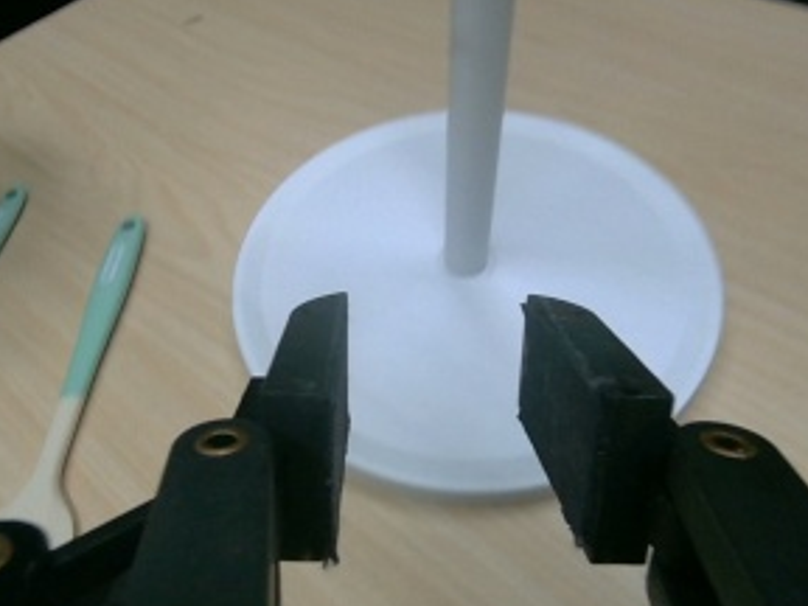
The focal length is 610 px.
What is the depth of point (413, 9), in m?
0.418
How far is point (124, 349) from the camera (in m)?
0.273
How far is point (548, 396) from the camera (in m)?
0.088
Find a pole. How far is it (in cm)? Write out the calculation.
Pixel: (478, 108)
Opposite edges: (447, 119), (500, 124)
Span in the image = √((500 - 447)² + (124 - 119)²) = 53 px
Actual span ≈ 1.8 cm
Distance = focal length × actual span / span in the image = 610 × 1.8 / 53 = 20.7 cm
